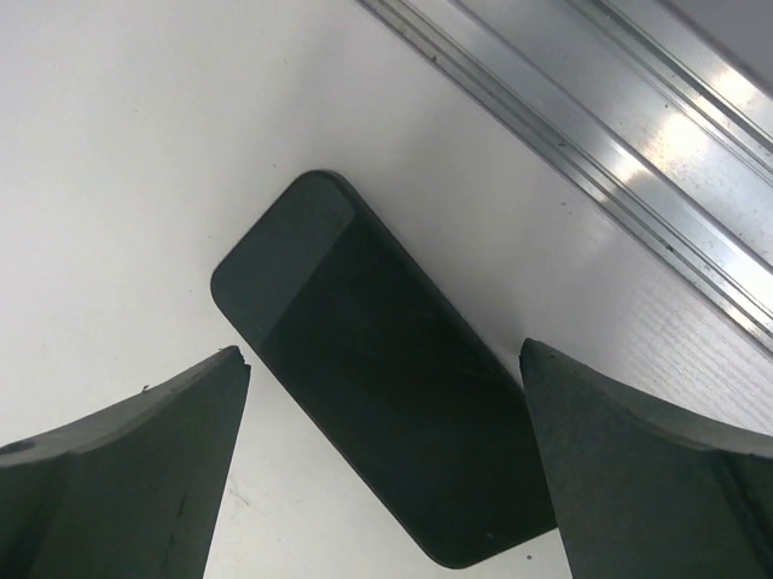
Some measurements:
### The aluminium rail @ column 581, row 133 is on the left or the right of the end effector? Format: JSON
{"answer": "right"}

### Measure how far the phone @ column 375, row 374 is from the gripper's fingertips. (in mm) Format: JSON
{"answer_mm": 21}

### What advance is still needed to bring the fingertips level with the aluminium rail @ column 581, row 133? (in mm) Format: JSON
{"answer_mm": 43}

